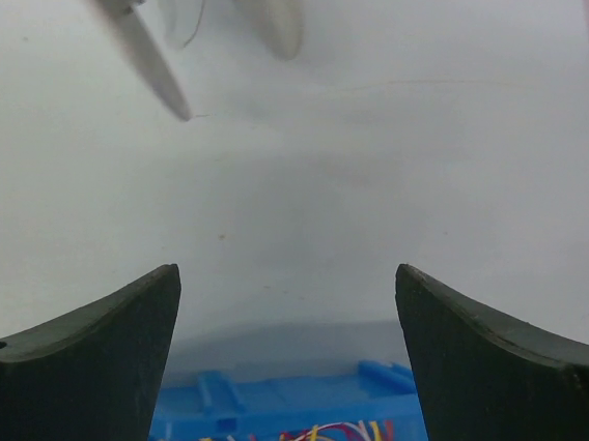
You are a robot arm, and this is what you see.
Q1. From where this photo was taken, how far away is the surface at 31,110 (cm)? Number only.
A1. 30.8

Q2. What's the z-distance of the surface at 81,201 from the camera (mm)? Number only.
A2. 310

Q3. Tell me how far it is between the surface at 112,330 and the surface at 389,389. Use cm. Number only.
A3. 23.5

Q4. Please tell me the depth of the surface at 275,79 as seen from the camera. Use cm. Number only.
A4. 37.0

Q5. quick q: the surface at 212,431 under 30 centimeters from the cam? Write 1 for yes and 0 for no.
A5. 1

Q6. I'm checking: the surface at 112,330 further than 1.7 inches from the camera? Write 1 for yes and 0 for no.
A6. 1

